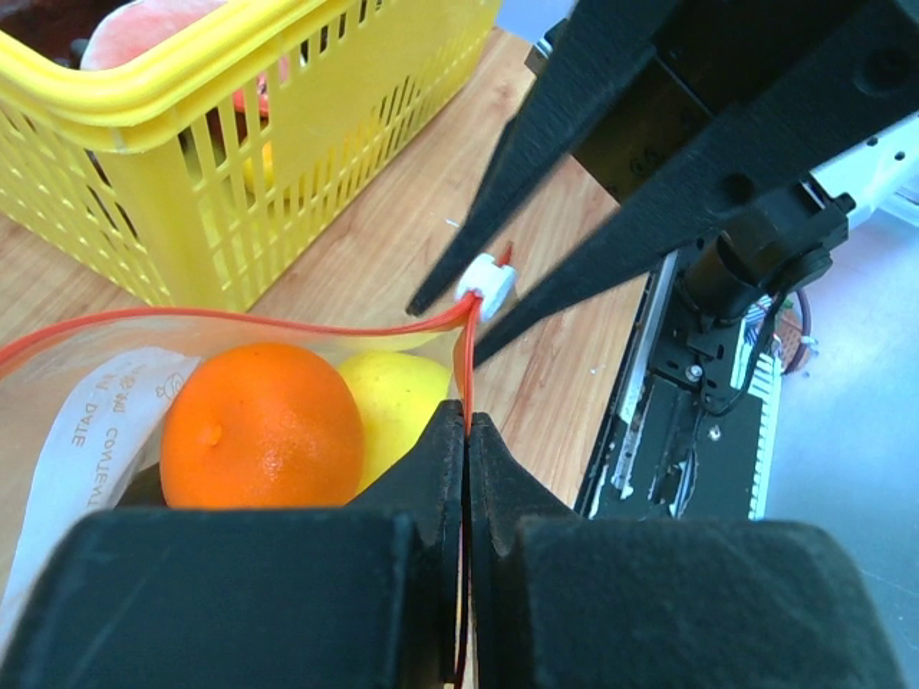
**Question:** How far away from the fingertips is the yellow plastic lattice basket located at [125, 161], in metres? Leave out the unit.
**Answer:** 0.160

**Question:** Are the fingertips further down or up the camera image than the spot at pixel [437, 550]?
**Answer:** up

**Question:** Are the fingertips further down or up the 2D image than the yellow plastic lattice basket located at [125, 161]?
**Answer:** down

